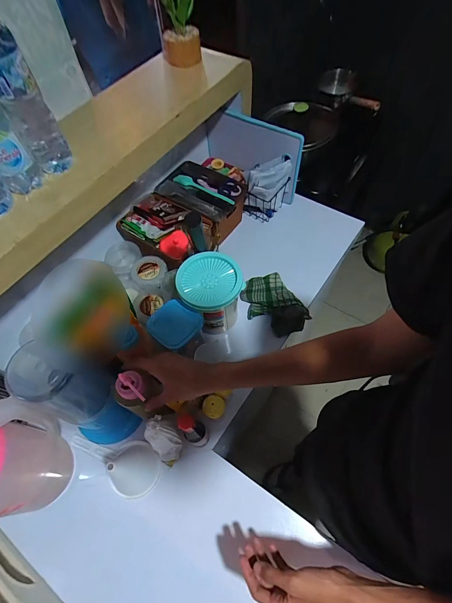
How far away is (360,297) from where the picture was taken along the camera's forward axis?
1.560m

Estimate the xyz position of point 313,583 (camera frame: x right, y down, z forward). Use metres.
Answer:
(0.107, 0.344, 0.314)

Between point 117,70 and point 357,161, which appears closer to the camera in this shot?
point 357,161

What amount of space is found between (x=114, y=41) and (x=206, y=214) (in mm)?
1007

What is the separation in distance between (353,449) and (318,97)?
1349mm

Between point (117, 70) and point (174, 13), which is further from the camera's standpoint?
point (117, 70)

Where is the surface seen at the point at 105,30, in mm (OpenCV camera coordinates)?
(-454, -1003, 1280)

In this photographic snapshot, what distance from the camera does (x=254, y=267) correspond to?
100.6 centimetres

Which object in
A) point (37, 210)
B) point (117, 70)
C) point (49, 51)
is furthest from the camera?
point (117, 70)

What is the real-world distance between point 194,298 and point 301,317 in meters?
0.263

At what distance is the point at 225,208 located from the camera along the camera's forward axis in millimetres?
779

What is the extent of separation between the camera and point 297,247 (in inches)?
37.43

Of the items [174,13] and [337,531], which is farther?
[174,13]

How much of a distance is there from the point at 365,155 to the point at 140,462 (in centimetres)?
129.5

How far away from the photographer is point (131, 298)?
0.746 m

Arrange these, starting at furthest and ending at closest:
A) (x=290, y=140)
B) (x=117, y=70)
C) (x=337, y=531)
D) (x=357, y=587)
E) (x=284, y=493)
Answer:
(x=117, y=70) > (x=284, y=493) > (x=290, y=140) > (x=337, y=531) > (x=357, y=587)

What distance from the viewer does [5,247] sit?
1.608ft

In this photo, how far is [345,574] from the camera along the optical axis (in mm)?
328

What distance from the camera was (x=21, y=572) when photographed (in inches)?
17.64

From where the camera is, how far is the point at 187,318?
23.87 inches

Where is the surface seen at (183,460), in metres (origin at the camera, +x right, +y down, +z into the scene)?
(-0.086, 0.320, 0.551)

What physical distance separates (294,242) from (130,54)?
0.996 metres

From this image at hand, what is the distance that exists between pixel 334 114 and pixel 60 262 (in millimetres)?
1004
